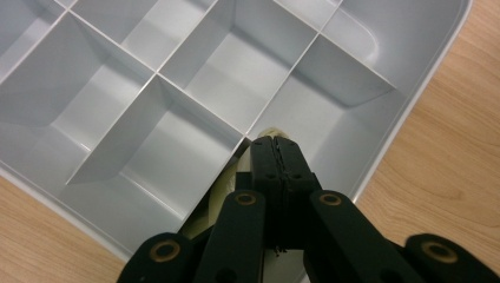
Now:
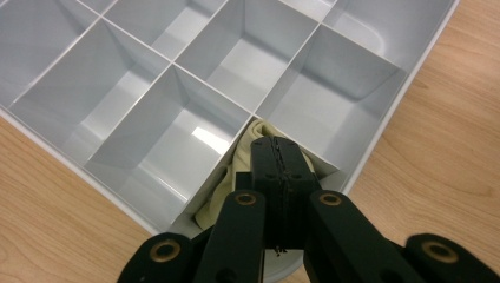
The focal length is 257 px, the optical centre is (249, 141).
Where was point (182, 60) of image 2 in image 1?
[167, 69]
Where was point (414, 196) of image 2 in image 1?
[394, 201]
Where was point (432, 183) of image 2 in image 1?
[411, 188]
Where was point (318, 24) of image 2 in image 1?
[317, 33]
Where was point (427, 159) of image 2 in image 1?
[409, 165]
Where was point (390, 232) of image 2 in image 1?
hidden
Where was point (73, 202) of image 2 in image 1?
[51, 212]
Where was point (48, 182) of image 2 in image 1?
[19, 191]
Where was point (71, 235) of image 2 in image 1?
[51, 247]
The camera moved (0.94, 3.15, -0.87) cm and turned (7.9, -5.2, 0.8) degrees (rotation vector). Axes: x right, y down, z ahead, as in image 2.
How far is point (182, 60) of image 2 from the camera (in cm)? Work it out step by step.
Same point in image 1: (167, 69)
Lens distortion: small
Without the rotation = (167, 69) rotated by (-7.9, 5.2, -0.8) degrees = (193, 108)
Disparity in y = 108 − 60 = 48 px
Pixels from centre = 108 − 141 = -33 px
Depth = (focal length × move down − pixels from centre × move ahead) ÷ disparity = (257 × 3.15 − (-33) × (-0.87)) ÷ 48 = (809.55 − 28.71) ÷ 48 = 780.84 ÷ 48 = 16.3 cm
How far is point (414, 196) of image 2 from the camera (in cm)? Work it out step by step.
Same point in image 1: (394, 201)
Lens distortion: small
Without the rotation = (394, 201) rotated by (-7.9, 5.2, -0.8) degrees = (435, 242)
Disparity in y = 242 − 196 = 46 px
Pixels from centre = 242 − 141 = 101 px
Depth = (focal length × move down − pixels from centre × move ahead) ÷ disparity = (257 × 3.15 − 101 × (-0.87)) ÷ 46 = (809.55 − (-87.87)) ÷ 46 = 897.42 ÷ 46 = 19.5 cm
